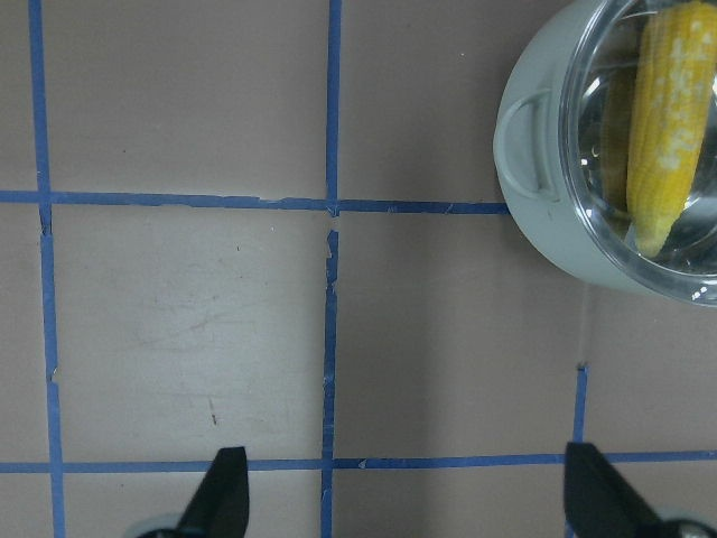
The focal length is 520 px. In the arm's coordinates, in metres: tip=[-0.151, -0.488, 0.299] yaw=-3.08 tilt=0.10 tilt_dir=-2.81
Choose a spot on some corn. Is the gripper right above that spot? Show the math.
Corn: at (678, 45)
Going straight down, the gripper lands at: (345, 307)
Gap right in the picture ≈ 0.234 m
Gap up in the picture ≈ 0.193 m
Picture right, in the arm's axes = (cos(yaw), sin(yaw)) = (cos(-3.08), sin(-3.08)) = (-0.998, -0.062)
Picture up, in the arm's axes = (-sin(yaw), cos(yaw)) = (0.062, -0.998)
Move = gap right · picture right + gap up · picture up = 0.234 · (-0.998, -0.062) + 0.193 · (0.062, -0.998) = (-0.222, -0.207) m
Goal = tip + move = (-0.151, -0.488) + (-0.222, -0.207) = (-0.373, -0.695) m
Distance to move = √((-0.222)² + (-0.207)²) = 0.304 m
Lined up (within 0.02 m)? 0.304 ≥ 0.02, so no
